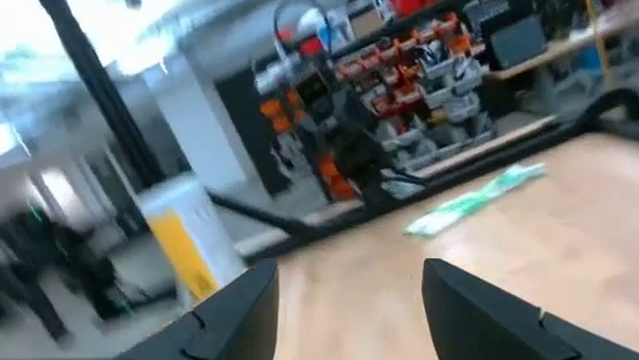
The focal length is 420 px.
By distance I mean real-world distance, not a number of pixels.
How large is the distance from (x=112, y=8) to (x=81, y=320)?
3.457 metres

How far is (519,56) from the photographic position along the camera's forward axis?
7.201 ft

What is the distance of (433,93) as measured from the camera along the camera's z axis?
7.574ft

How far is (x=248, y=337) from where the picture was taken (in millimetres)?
71

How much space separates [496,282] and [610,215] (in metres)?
0.146

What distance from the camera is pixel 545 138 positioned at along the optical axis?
71.0 cm

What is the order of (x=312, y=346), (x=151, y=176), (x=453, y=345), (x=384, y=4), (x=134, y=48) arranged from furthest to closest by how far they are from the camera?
(x=134, y=48) > (x=384, y=4) > (x=151, y=176) > (x=312, y=346) > (x=453, y=345)

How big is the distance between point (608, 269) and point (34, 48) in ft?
13.807

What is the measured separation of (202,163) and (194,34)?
135.9 centimetres

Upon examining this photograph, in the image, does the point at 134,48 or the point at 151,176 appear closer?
the point at 151,176

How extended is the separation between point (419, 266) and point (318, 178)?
2362 millimetres

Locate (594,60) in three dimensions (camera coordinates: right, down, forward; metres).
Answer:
(2.236, -0.970, 3.483)

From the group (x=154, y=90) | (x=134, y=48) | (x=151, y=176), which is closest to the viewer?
(x=151, y=176)

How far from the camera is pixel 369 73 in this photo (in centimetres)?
242.8

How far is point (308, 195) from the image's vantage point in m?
2.986

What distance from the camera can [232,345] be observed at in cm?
6.3

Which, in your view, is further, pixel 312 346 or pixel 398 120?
pixel 398 120

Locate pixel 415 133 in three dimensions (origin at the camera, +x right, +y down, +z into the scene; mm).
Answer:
(539, -259, 2393)

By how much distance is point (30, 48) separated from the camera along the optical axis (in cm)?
343.0

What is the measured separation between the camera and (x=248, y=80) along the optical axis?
14.741ft

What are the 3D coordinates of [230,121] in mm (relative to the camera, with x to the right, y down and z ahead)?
(-1005, -646, 4707)

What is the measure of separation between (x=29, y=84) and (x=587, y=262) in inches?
168.82

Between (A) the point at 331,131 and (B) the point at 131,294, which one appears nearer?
(A) the point at 331,131
